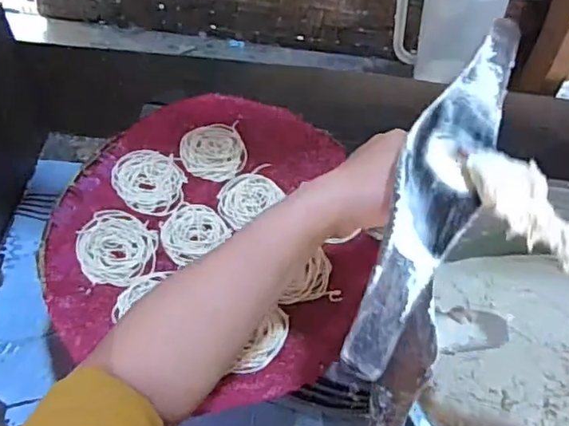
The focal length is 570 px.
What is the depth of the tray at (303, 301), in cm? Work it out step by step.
Edge pixels: (40, 258), (377, 258)
True span ≈ 34.0 cm
Span in the image = 377 − 40 = 337 px
Depth = focal length × true span ÷ span in the image = 570 × 34.0 ÷ 337 = 57.5 cm
